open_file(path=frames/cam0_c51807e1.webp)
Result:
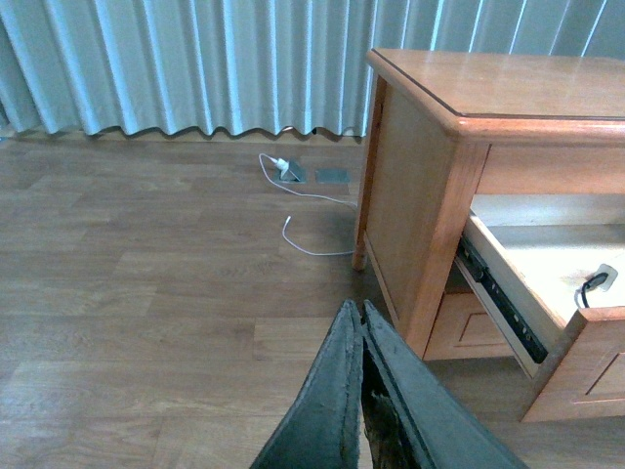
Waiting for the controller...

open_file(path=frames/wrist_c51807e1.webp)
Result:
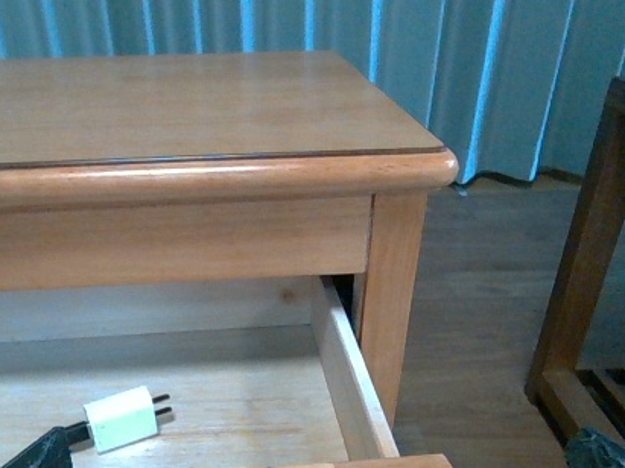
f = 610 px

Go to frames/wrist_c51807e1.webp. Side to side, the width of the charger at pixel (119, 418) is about 39 millimetres.
